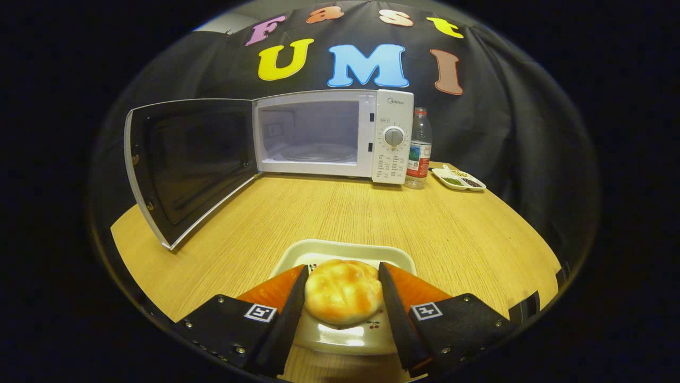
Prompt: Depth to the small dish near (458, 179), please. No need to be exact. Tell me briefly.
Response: 435mm.

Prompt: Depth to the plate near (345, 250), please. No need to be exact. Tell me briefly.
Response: 203mm.

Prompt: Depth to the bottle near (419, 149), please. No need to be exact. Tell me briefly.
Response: 366mm.

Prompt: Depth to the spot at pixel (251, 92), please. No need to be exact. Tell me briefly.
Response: 635mm.

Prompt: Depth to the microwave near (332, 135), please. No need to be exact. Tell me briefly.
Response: 443mm.

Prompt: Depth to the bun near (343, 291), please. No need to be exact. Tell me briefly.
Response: 112mm.

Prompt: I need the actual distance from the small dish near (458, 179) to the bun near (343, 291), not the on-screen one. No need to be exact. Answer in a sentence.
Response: It comes to 489mm.

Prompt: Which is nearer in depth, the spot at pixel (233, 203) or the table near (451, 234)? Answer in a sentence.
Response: The table near (451, 234) is nearer.

